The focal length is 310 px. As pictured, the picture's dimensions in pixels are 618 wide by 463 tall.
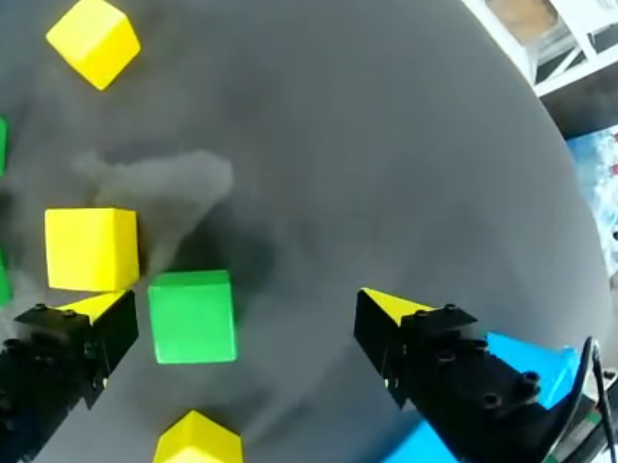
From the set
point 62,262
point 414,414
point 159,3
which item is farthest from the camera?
point 414,414

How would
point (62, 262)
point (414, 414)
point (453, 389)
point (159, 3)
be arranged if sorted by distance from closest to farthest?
point (453, 389) < point (62, 262) < point (159, 3) < point (414, 414)

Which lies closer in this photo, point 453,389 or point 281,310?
point 453,389

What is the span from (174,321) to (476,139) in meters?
0.177

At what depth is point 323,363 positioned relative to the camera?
0.137 meters

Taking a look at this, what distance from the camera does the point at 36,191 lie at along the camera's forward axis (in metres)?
0.101

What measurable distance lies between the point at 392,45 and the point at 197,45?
4.08 inches

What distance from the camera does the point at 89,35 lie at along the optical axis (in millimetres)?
80

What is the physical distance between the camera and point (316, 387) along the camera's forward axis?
0.449ft

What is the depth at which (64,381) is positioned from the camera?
0.158 ft

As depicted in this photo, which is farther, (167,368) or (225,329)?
(167,368)

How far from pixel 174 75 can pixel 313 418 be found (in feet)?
0.594

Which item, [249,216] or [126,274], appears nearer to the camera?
[126,274]

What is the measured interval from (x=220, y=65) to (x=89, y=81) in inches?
2.62

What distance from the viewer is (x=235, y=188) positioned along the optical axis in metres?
0.124

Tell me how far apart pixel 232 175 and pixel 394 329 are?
0.087 meters

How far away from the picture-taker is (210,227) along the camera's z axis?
4.82 inches

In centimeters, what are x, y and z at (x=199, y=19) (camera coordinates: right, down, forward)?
(-5.1, -10.3, 11.6)

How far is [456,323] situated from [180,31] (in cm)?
16.2

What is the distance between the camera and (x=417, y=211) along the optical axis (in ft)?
0.478

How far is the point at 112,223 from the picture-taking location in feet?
0.292

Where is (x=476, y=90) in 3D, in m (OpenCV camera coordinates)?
(0.109, -0.081, 0.156)

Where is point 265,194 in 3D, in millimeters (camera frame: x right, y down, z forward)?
(-18, -16, 127)
